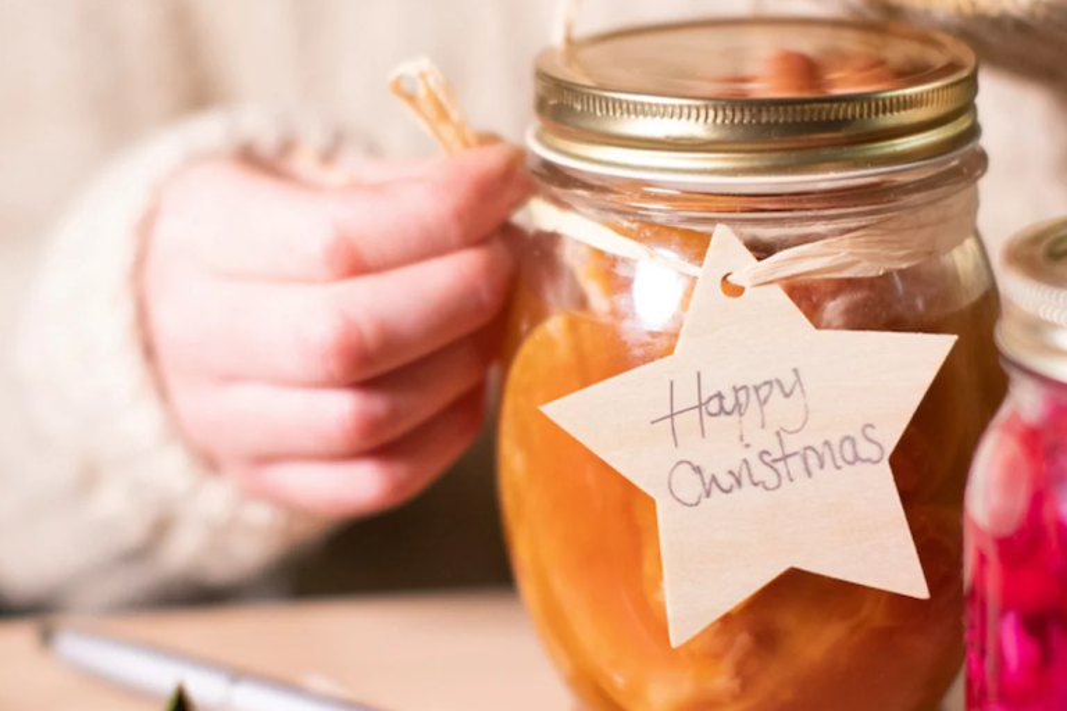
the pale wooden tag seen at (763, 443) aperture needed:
6.7cm
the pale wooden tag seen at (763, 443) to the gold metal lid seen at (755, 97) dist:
6.5cm
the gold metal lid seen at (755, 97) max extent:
8.5cm
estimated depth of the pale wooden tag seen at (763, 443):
30.7cm
